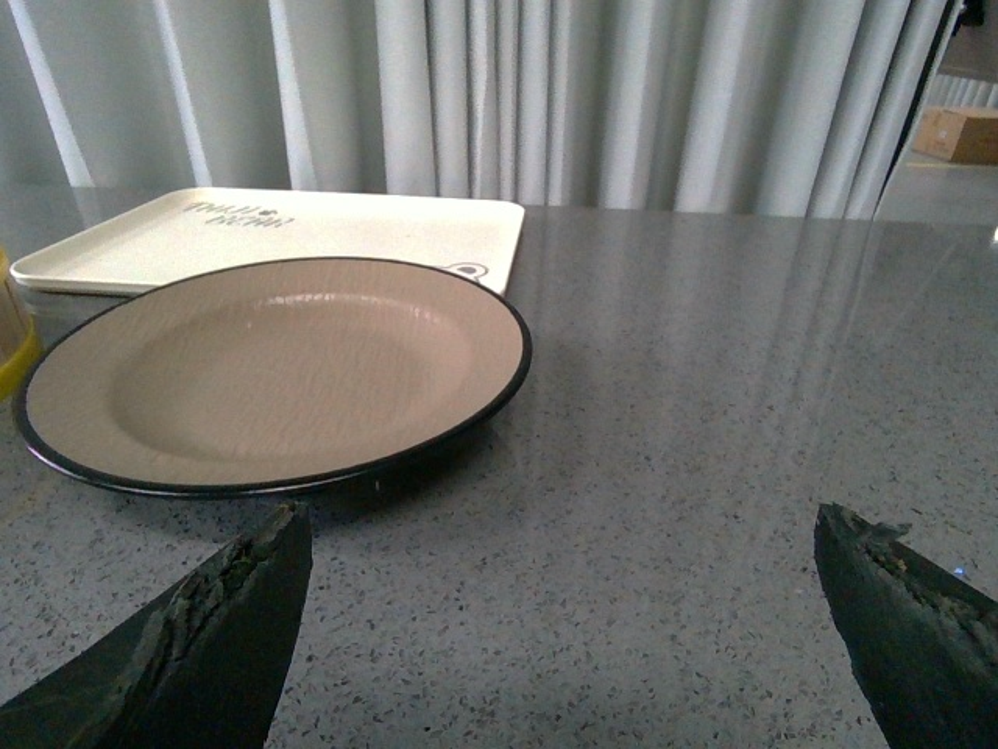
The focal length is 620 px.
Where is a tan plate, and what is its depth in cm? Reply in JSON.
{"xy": [286, 375], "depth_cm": 32.6}
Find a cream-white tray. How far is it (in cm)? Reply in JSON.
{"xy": [192, 233], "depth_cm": 59.7}
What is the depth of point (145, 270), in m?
0.508
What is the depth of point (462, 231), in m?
0.602
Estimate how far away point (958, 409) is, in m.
0.345
